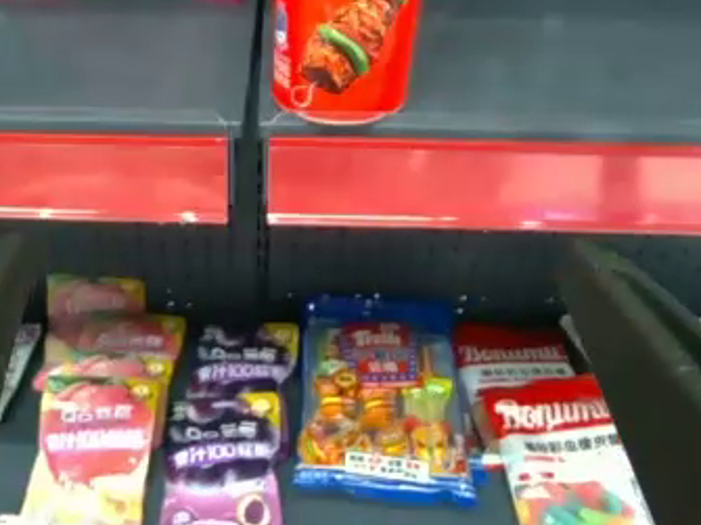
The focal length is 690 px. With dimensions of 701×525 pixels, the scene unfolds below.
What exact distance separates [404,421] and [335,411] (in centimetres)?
6.6

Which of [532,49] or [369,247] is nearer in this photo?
[532,49]

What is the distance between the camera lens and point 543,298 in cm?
80.4

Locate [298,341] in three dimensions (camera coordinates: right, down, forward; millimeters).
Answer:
(-57, 86, 721)

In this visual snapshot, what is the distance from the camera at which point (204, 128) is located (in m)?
0.298

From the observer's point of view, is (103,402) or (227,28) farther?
(103,402)

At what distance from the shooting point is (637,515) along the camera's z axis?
625 millimetres

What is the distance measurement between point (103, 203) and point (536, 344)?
1.888 feet

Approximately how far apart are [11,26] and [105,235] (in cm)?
33.8

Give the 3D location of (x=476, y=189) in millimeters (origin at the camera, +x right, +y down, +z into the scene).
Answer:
(54, -32, 313)

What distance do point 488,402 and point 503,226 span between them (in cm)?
39.6

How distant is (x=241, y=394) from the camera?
673mm

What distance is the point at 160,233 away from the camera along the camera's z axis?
2.295 feet

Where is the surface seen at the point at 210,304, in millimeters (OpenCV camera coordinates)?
(-162, 49, 770)

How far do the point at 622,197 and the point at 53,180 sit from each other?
0.255 m

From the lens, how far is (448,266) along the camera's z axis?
76.7 centimetres

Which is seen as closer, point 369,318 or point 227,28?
point 227,28

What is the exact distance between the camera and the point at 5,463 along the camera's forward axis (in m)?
0.600

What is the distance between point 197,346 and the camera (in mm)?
720

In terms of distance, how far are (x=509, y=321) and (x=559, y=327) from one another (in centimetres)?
5.3

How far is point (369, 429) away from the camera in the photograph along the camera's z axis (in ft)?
2.100
